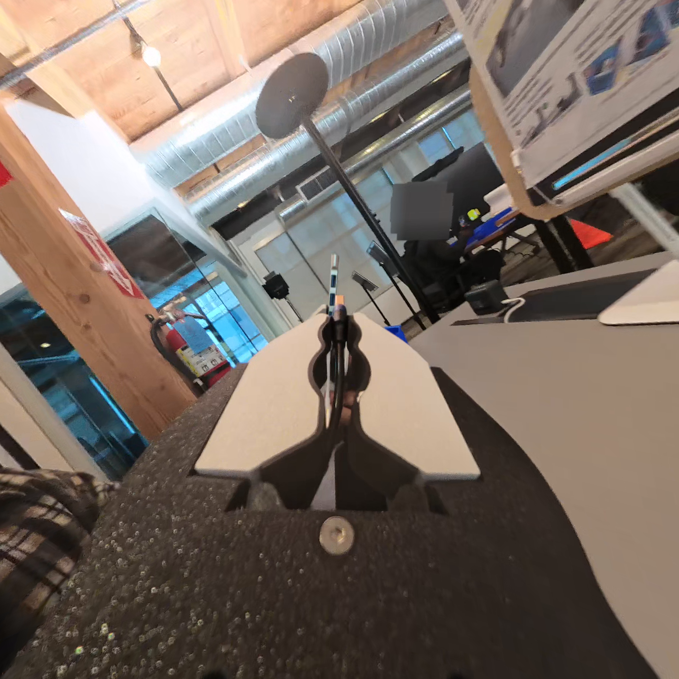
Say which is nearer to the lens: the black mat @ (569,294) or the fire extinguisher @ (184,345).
the black mat

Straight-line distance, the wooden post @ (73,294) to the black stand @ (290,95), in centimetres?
approx. 124.6 cm

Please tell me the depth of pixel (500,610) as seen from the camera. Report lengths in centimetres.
approx. 4.1 cm

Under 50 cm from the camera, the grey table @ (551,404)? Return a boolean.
true

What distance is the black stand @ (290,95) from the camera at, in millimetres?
approx. 1319 mm

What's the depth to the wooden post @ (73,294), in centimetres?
approx. 77.6 cm

